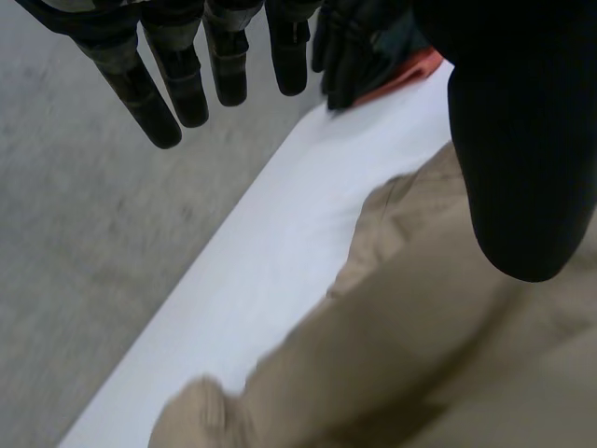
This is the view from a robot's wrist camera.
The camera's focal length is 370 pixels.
How far back from the lens is the spot at pixel (x=76, y=193)? Tell me briefly. Roughly 594 mm.
How far back from the lens is the spot at pixel (x=100, y=200)? Tell me briefly. Roughly 616 mm.
How far back from the lens is the spot at pixel (x=223, y=233)? Tell me briefly. Roughly 708 mm.
